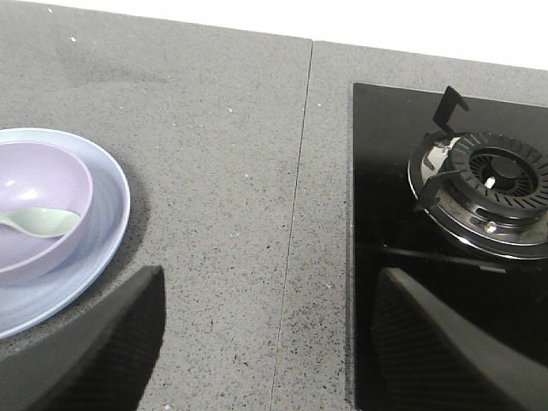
### Quick check: is the small spoon at (x=35, y=222) left or right of the hand in the frame?
left

### Do the jaws appear to the left of the lavender bowl at (x=43, y=175)? Yes or no?
no

